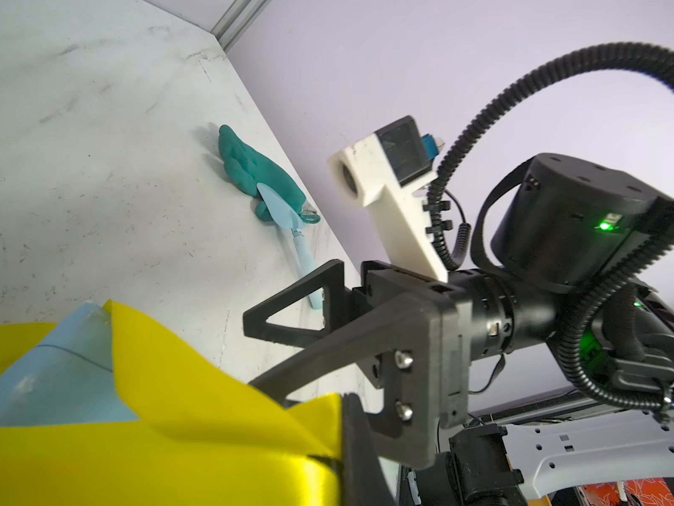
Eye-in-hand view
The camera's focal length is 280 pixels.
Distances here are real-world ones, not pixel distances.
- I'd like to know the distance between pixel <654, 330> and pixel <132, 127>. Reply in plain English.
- 45.6 cm or so.
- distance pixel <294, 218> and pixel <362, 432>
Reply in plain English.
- I get 36.7 cm.
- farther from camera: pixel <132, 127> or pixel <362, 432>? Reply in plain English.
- Pixel <132, 127> is further.
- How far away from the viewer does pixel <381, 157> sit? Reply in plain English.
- Its depth is about 14.3 cm.
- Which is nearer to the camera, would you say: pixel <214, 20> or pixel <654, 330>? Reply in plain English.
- Pixel <654, 330>, I think.
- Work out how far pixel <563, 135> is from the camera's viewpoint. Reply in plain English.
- It's about 48.6 cm away.
